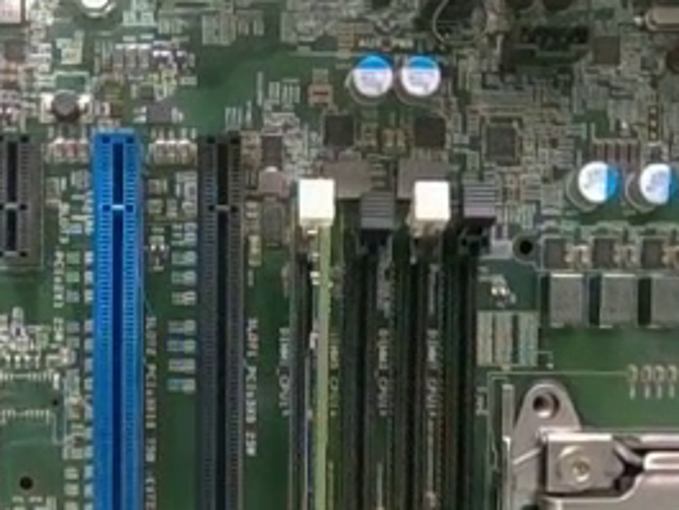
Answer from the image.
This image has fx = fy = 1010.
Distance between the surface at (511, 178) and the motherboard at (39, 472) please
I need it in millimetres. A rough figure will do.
115 millimeters
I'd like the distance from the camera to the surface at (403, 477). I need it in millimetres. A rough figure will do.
206 millimeters
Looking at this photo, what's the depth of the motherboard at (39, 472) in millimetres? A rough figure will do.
200 millimeters
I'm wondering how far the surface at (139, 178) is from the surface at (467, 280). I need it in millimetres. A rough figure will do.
69 millimeters
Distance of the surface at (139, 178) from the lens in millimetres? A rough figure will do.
201 millimeters
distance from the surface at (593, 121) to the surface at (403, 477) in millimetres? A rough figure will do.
84 millimeters
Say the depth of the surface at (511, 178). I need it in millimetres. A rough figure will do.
216 millimeters
